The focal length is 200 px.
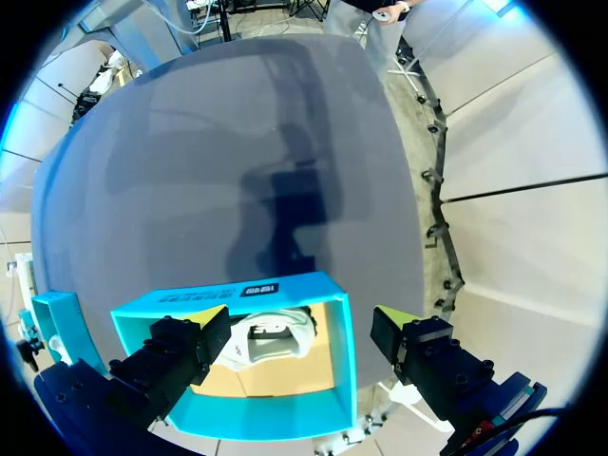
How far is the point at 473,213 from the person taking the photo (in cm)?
84.2

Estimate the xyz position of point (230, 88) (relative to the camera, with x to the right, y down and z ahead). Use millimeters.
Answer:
(-164, -327, 349)

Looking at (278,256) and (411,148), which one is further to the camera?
(411,148)

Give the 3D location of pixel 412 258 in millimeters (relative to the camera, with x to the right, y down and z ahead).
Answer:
(240, 57, 389)

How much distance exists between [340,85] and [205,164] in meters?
0.354

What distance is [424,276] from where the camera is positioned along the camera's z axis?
393 millimetres

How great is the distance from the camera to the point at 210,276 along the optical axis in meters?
0.346

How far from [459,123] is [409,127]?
420 mm

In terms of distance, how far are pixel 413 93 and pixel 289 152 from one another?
1712 millimetres

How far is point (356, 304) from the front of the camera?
37.5cm

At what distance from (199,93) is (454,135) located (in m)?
1.579

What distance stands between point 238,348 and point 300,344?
0.087 metres

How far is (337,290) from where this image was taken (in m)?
0.240

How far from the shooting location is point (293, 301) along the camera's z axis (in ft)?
0.737

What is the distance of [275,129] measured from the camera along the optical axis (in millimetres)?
360

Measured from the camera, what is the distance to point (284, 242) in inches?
14.21

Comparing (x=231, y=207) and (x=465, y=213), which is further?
(x=465, y=213)

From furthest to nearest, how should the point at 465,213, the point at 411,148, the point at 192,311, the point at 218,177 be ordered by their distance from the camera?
the point at 411,148, the point at 465,213, the point at 218,177, the point at 192,311

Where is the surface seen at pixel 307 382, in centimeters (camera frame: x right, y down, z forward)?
(1.1, 33.4, 35.7)

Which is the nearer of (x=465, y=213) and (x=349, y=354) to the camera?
(x=349, y=354)

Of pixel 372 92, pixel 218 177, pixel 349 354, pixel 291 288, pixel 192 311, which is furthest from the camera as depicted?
pixel 372 92

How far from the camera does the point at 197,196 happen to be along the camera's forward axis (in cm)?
34.4

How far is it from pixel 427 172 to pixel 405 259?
1132 millimetres
